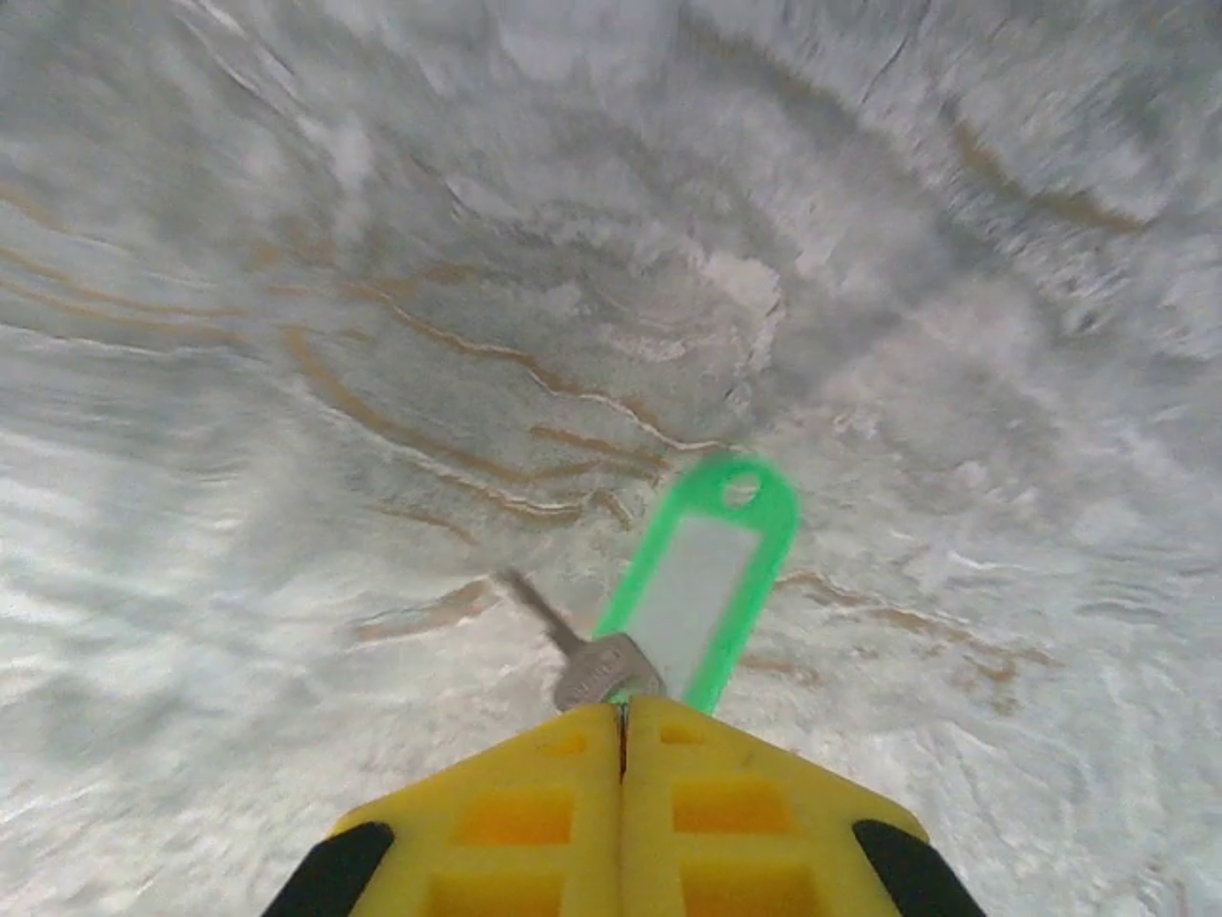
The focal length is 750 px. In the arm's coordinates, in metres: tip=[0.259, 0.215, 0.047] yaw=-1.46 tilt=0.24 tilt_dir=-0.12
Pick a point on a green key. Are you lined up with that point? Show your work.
Green key: at (697, 575)
Where the gripper would land: (610, 642)
Gap right in the image ≈ 0.015 m
Gap up in the image ≈ 0.009 m
Image right, in the arm's axes = (cos(yaw), sin(yaw)) = (cos(-1.46), sin(-1.46)) = (0.111, -0.994)
Image up, in the arm's axes = (-sin(yaw), cos(yaw)) = (0.994, 0.111)
Move = gap right × image right + gap up × image up = 0.015 × (0.111, -0.994) + 0.009 × (0.994, 0.111) = (0.011, -0.014) m
New position = tip + move = (0.259, 0.215) + (0.011, -0.014) = (0.270, 0.201) m
Distance to move = √(0.011² + (-0.014)²) = 0.018 m
Lined up (within 0.02 m)? 0.018 < 0.02, so yes
